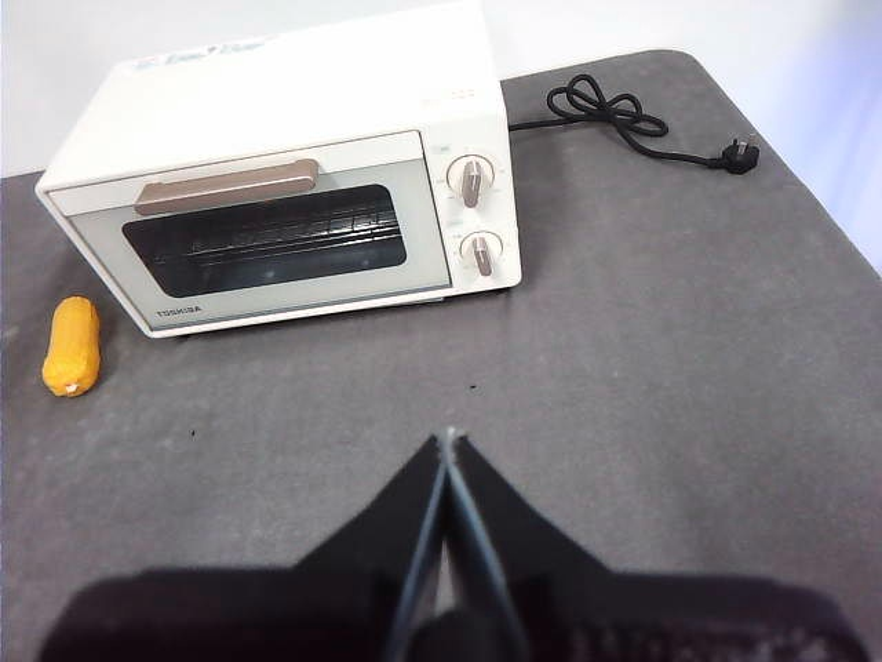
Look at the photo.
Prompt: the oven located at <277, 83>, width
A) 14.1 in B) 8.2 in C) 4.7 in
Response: A

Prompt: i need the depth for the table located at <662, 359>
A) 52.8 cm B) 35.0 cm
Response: A

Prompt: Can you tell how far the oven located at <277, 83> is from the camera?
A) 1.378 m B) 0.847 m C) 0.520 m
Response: C

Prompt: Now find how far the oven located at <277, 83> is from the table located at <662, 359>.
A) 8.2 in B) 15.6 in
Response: B

